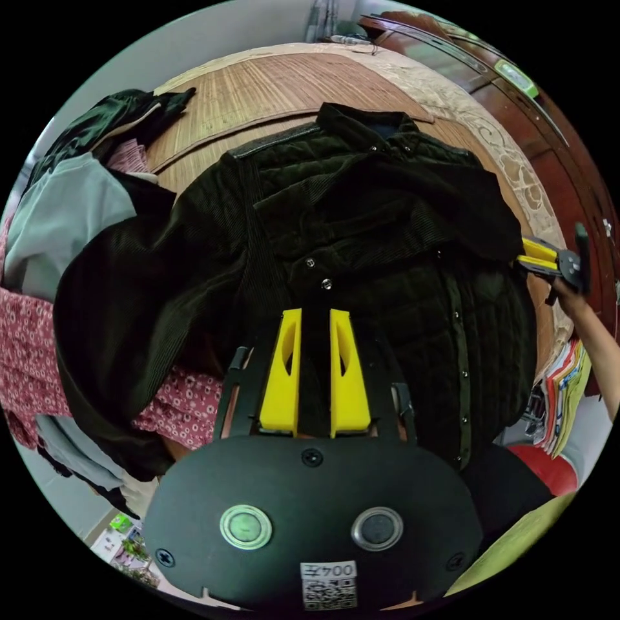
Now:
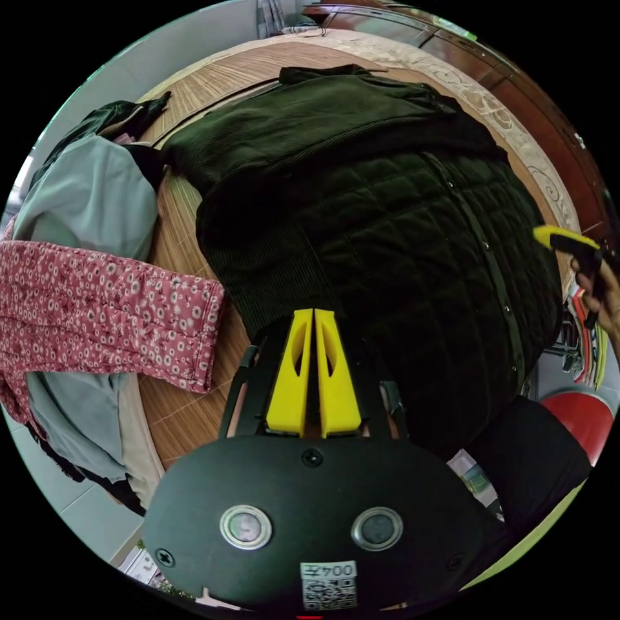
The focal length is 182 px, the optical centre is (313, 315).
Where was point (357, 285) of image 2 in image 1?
hidden
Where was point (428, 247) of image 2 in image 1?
[411, 381]
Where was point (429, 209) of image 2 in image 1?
[426, 345]
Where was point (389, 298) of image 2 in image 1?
hidden
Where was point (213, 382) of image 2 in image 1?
hidden
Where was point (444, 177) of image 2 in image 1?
[453, 307]
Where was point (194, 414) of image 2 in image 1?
hidden
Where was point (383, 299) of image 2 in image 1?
hidden
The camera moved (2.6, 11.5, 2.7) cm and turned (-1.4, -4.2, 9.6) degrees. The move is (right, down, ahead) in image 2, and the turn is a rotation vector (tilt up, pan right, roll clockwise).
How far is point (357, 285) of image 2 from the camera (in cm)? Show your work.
Match in image 1: hidden, so can't triangulate
Depth: about 15.3 cm
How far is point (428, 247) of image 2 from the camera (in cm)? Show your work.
Match in image 1: (411, 381)
Lens distortion: too large to triangulate
Depth: about 14.7 cm
